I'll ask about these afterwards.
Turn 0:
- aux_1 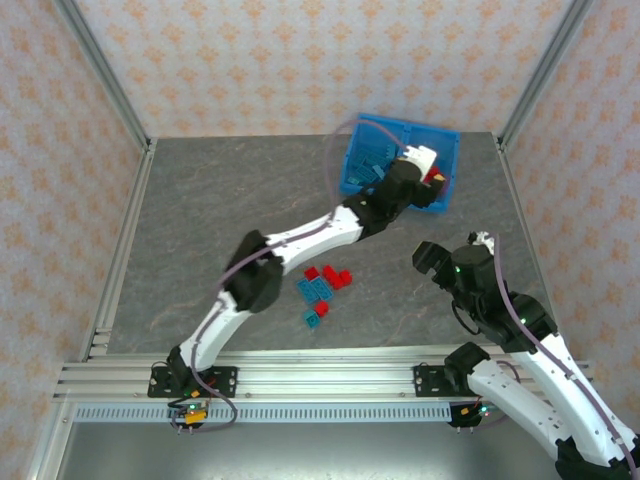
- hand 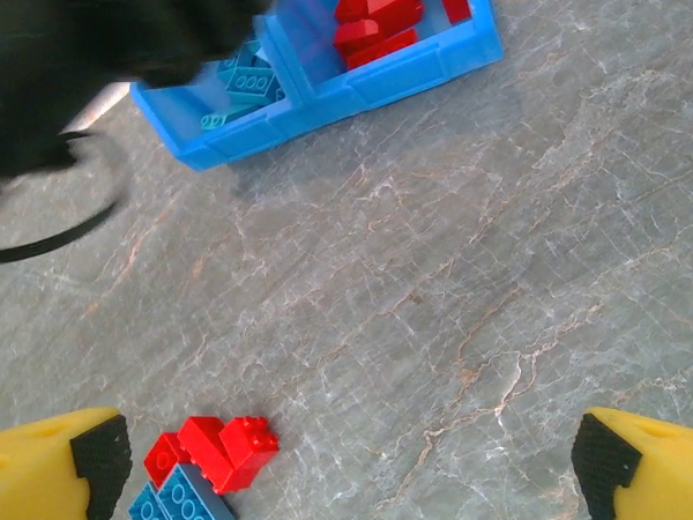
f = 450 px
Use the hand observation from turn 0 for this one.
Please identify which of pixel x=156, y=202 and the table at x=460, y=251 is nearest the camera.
the table at x=460, y=251
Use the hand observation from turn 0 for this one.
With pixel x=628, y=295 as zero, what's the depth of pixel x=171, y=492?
3.7 inches
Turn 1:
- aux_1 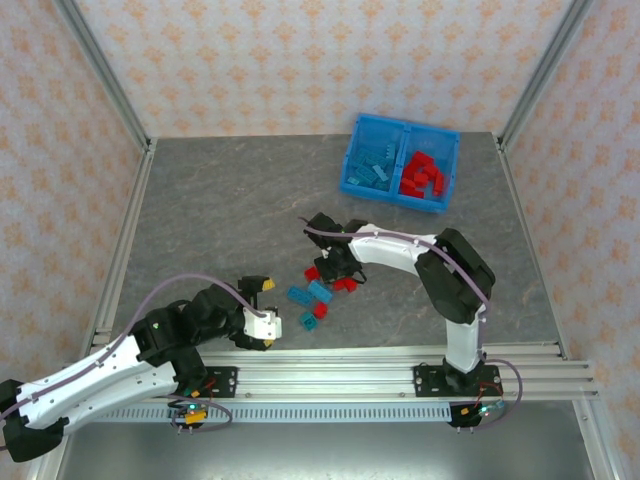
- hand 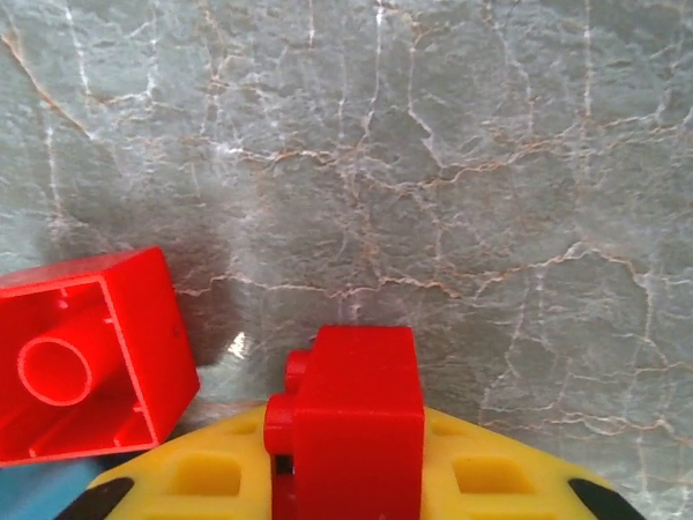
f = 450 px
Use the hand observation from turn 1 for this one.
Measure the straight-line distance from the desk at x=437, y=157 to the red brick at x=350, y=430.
2.0 inches
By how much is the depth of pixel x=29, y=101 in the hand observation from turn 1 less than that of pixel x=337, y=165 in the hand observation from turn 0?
12.4 inches
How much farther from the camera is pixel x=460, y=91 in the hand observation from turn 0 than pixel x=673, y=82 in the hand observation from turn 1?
11.2 inches
